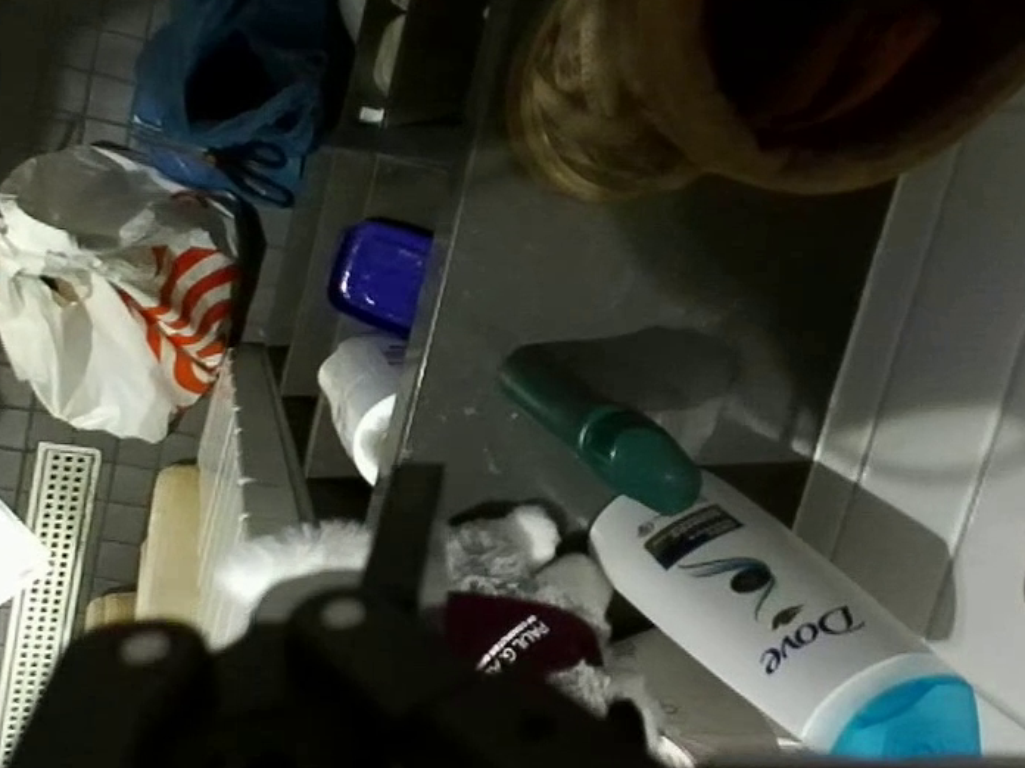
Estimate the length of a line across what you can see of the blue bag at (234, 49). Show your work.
True size ~ 17.1 cm
Endpoints: (151, 39), (326, 61)
Size in the image = sqrt((326 - 151)**2 + (61 - 39)**2) = 176 px
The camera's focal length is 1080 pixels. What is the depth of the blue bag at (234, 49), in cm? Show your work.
Depth = focal length * true size / size in the image = 1080 * 17.1 / 176 = 104.9 cm
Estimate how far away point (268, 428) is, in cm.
94.8
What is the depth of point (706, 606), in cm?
41.2
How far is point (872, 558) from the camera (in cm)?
48.4
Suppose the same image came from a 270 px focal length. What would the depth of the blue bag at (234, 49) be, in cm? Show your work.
Depth = focal length * true size / size in the image = 270 * 17.1 / 176 = 26.2 cm
